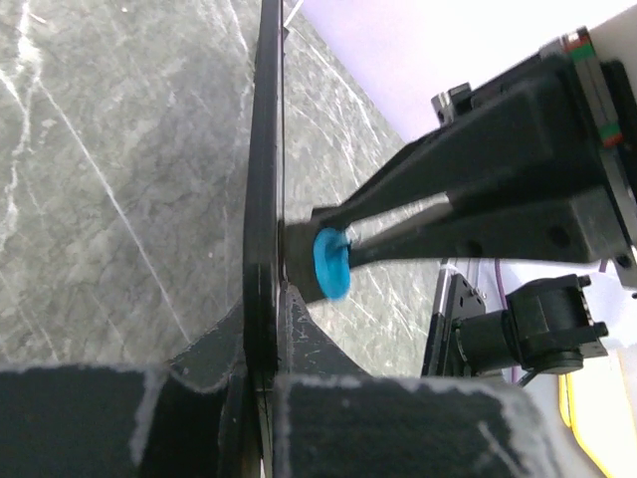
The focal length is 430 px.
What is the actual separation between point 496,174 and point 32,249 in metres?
0.237

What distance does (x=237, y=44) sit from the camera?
439 mm

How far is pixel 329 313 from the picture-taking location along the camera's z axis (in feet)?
1.268

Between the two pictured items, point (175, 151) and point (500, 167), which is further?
point (175, 151)

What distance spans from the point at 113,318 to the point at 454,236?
0.656 ft

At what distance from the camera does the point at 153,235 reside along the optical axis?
28.9 cm

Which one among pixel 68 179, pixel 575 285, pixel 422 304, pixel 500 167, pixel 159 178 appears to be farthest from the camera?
pixel 422 304

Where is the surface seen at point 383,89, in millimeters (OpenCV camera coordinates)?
(94, -219, 633)

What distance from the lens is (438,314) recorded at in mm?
516

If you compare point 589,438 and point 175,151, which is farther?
point 589,438

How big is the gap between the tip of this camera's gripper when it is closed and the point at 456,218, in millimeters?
70

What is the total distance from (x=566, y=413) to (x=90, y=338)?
706 mm

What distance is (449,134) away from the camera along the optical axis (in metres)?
0.150

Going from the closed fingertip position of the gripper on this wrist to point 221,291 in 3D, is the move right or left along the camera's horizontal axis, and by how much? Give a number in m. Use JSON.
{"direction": "left", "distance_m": 0.057}

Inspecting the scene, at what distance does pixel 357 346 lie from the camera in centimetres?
39.6

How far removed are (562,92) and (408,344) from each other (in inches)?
14.33

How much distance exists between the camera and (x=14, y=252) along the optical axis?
224 millimetres

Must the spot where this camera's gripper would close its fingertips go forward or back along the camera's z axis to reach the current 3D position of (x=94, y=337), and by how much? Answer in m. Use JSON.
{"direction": "forward", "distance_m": 0.089}

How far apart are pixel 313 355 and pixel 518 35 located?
23.42 inches

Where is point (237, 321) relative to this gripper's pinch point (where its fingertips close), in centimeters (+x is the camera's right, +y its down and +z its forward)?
(-0.5, 0.1, -4.6)

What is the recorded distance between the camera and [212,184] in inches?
13.56

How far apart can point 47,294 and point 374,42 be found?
1.740ft

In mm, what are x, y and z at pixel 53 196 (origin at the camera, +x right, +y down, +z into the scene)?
(-161, -26, 250)

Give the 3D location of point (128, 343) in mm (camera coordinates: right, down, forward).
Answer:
(-114, 62, 251)

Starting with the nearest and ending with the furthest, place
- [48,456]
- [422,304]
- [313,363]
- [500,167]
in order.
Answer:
1. [48,456]
2. [313,363]
3. [500,167]
4. [422,304]

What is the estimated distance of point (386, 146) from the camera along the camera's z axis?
0.592 meters

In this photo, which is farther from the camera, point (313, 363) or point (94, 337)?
point (94, 337)
